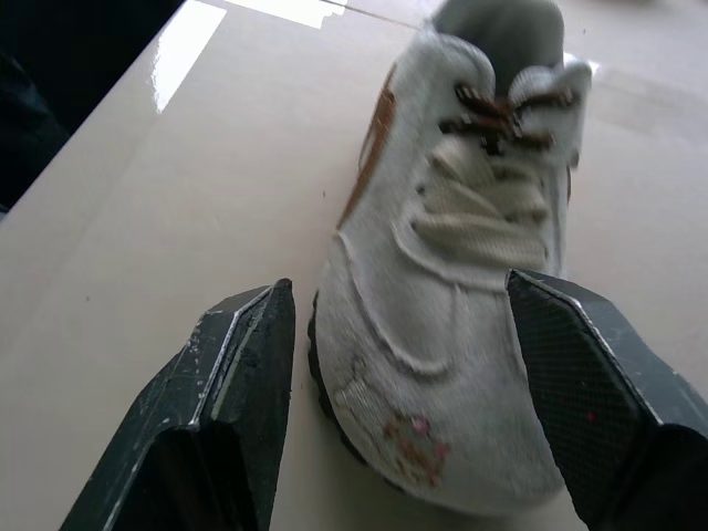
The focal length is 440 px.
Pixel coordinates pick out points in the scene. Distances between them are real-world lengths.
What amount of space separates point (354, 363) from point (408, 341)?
1.6 cm

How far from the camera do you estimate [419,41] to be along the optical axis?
0.467 feet

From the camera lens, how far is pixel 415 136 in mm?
135

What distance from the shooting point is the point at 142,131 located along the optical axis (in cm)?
20.3

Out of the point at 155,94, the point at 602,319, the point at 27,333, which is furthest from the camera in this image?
the point at 155,94

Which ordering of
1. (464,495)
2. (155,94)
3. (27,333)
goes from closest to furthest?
1. (464,495)
2. (27,333)
3. (155,94)

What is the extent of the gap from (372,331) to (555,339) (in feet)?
0.176

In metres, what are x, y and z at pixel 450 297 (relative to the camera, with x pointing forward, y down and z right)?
(0.118, 0.009, 0.025)

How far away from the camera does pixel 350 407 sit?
0.388 ft

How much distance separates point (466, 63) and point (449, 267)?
61 millimetres

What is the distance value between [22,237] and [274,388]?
154 millimetres

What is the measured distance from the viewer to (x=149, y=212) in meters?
0.183

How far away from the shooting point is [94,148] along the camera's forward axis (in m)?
0.197

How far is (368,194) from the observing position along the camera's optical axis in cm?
13.8

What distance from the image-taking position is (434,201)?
127mm

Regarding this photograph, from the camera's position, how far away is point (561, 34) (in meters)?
0.148

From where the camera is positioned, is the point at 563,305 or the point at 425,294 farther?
the point at 425,294

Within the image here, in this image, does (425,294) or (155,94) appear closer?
(425,294)

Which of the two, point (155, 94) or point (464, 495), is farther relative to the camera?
point (155, 94)

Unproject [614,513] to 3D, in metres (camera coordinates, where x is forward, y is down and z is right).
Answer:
(0.065, 0.038, 0.038)

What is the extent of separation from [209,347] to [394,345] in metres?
0.061

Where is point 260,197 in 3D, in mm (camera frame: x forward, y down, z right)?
(191, -29, -43)

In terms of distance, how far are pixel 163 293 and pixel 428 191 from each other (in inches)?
4.25
